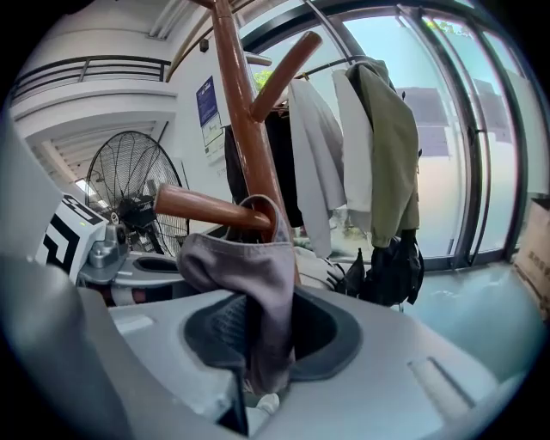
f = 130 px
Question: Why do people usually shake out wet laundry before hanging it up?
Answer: To reduce wrinkles

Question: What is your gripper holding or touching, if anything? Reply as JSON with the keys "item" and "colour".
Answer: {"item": "fabric item with a loop", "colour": "grey-purple"}

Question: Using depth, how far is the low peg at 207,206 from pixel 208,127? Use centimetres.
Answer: 129.2 cm

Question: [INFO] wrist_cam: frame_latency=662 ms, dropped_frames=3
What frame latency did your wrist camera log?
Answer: 662 ms

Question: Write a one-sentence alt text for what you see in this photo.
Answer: A grey-purple fabric item hangs by its loop from a wooden stand in front of a gripper, with a clothes rail and glass doors behind.

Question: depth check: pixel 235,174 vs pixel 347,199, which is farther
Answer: pixel 235,174

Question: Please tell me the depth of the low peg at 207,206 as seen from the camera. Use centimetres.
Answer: 8.6 cm

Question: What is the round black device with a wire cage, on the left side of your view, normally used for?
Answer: Blowing air to cool people

